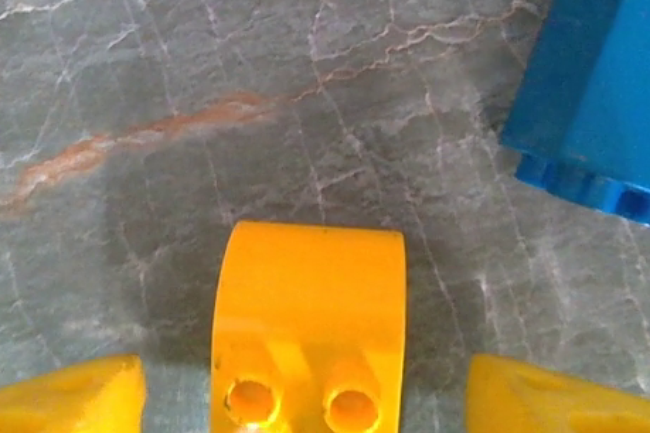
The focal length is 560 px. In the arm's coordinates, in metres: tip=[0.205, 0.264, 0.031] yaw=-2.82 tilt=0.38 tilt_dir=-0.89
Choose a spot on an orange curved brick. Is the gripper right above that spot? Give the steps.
Orange curved brick: pixel (306, 377)
Where the gripper would land: (306, 381)
Gap right in the image ~ 0.000 m
Gap up in the image ~ 0.003 m
Image right, in the arm's axes = (cos(yaw), sin(yaw)) = (cos(-2.82), sin(-2.82)) = (-0.949, -0.316)
Image up, in the arm's axes = (-sin(yaw), cos(yaw)) = (0.316, -0.949)
Move = gap right * image right + gap up * image up = 0.000 * (-0.949, -0.316) + 0.003 * (0.316, -0.949) = (0.001, -0.003) m
Goal = tip + move = (0.205, 0.264) + (0.001, -0.003) = (0.206, 0.261) m
Distance to move = sqrt(0.001**2 + (-0.003)**2) = 0.003 m
Lined up (within 0.02 m)? 0.003 < 0.02, so yes
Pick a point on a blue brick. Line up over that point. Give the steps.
Blue brick: pixel (646, 122)
Where the gripper would land: (306, 381)
Gap right in the image ~ 0.045 m
Gap up in the image ~ 0.044 m
Image right, in the arm's axes = (cos(yaw), sin(yaw)) = (cos(-2.82), sin(-2.82)) = (-0.949, -0.316)
Image up, in the arm's axes = (-sin(yaw), cos(yaw)) = (0.316, -0.949)
Move = gap right * image right + gap up * image up = 0.045 * (-0.949, -0.316) + 0.044 * (0.316, -0.949) = (-0.029, -0.056) m
Goal = tip + move = (0.205, 0.264) + (-0.029, -0.056) = (0.176, 0.208) m
Distance to move = sqrt((-0.029)**2 + (-0.056)**2) = 0.063 m
Lined up before moving (within 0.02 m)? 0.063 >= 0.02, so no
